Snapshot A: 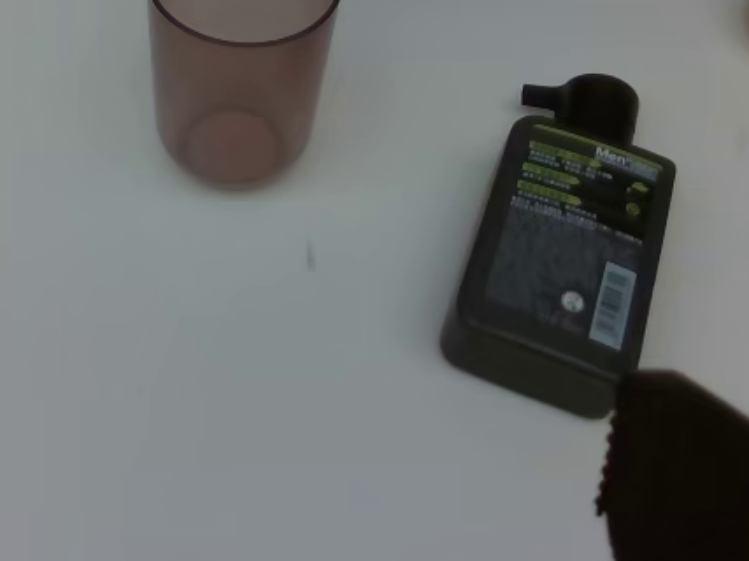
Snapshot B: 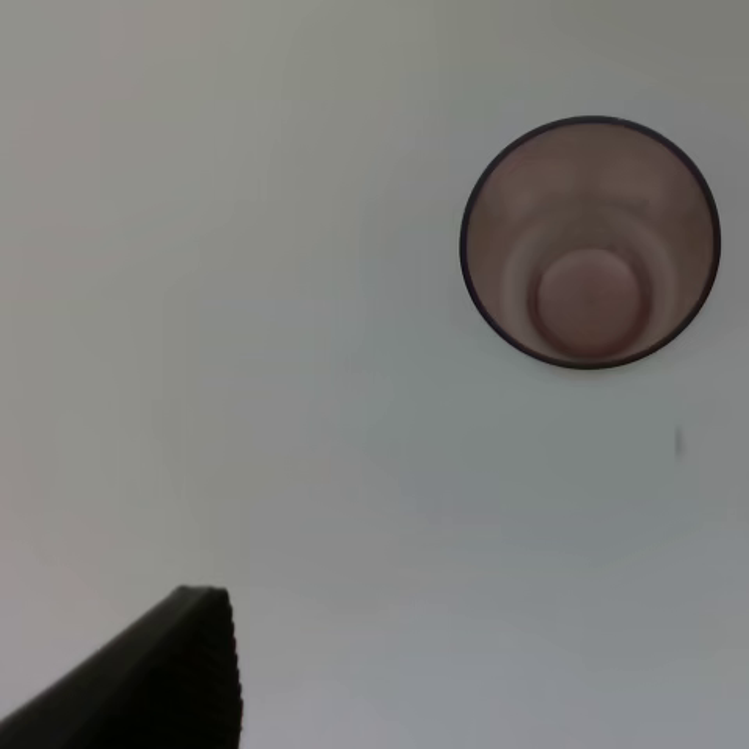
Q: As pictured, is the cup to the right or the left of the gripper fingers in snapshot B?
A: Right.
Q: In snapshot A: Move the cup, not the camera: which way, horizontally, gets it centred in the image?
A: Right.
